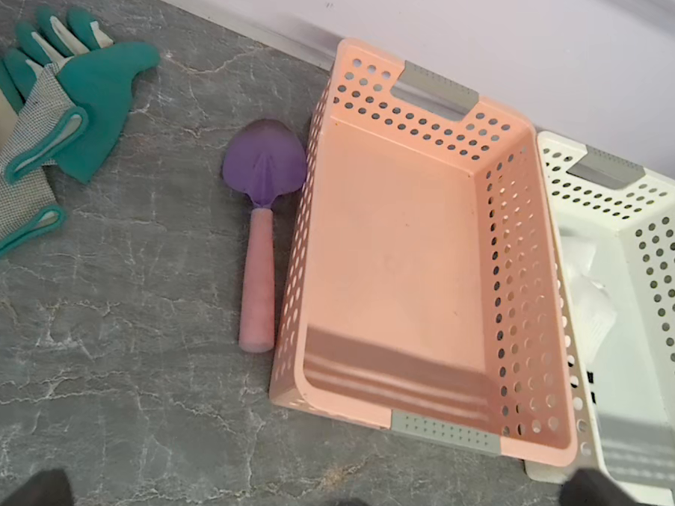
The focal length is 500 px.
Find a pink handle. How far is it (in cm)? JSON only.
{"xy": [258, 288], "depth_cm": 37.4}
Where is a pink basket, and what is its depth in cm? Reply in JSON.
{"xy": [422, 319], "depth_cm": 44.1}
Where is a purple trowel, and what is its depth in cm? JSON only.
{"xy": [263, 167], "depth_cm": 42.2}
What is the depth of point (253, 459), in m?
0.346
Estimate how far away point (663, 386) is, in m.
0.507
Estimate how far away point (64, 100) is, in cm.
36.2
